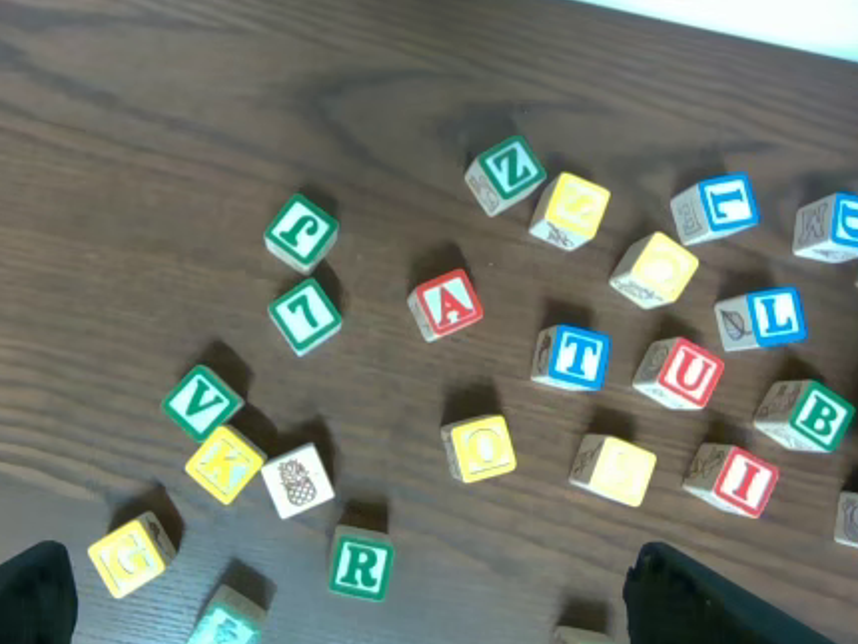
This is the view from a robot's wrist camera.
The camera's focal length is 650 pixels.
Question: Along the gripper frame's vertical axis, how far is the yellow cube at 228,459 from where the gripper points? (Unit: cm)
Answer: The up/down offset of the yellow cube at 228,459 from the tool axis, in the gripper's own frame, is 12.6 cm down.

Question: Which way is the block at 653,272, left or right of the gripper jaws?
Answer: I'd say right.

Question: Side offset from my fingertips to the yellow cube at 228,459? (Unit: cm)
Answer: Looks like 6.0 cm to the left.

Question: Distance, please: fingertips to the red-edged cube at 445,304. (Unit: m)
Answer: I estimate 0.268 m.

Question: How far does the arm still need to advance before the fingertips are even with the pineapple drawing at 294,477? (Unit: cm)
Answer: 20.3 cm from the fingertips.

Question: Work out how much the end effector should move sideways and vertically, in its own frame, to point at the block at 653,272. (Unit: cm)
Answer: The in-plane displacement from the gripper axis to the block at 653,272 amounts to 17.1 cm to the right and 4.6 cm down.

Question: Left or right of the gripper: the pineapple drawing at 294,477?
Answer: Pretty sure it's left.

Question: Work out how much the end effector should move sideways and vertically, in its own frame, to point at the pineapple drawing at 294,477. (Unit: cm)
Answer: You'd move 2.6 cm to the left and 13.5 cm down.

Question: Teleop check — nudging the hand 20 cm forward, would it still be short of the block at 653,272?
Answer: Yes.

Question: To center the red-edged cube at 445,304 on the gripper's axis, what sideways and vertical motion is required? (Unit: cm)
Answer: In the gripper's frame, pointing the fingers straight at the red-edged cube at 445,304 calls for a shift of 5.4 cm to the right and 5.9 cm down.

